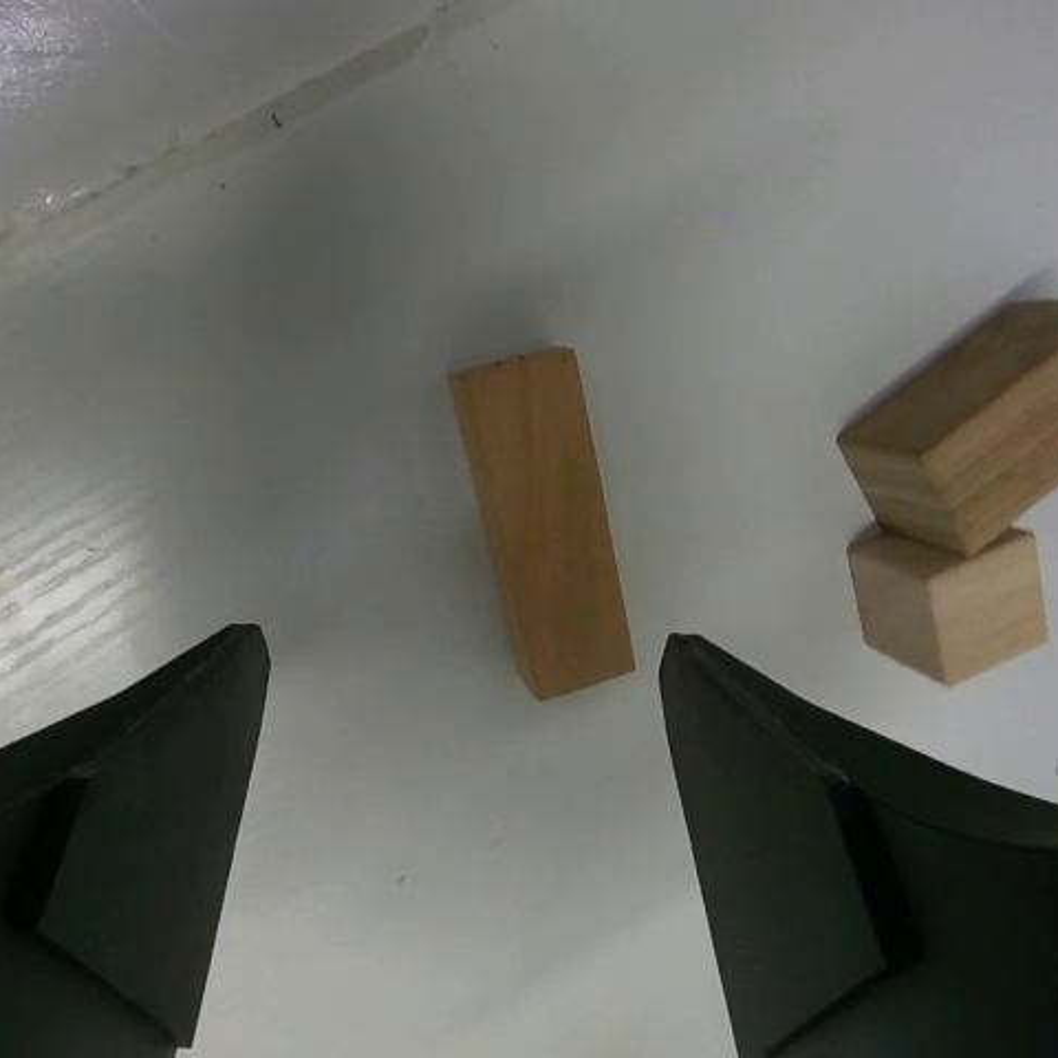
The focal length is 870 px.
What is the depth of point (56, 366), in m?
0.17
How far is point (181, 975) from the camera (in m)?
0.11
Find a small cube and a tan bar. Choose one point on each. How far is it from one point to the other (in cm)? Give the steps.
Small cube: at (944, 602), depth ≈ 19.5 cm
Tan bar: at (995, 426), depth ≈ 18.6 cm
Offset across the image ≈ 3.9 cm
Depth offset = 19.5 − 18.6 = 0.9 cm
Total distance = √(offset across the image² + depth offset²) = √(3.9² + 0.9²) = 4.0 cm
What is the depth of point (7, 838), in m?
0.07
